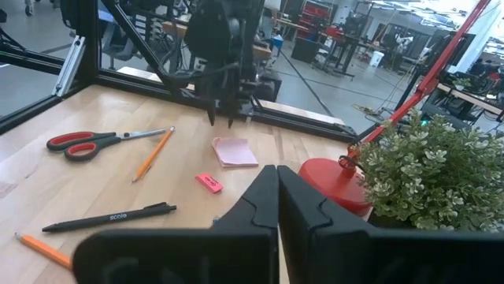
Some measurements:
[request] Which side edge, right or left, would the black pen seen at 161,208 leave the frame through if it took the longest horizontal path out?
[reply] Right.
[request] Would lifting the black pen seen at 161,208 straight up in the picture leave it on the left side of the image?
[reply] Yes.
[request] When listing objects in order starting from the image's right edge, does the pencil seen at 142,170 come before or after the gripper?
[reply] After.
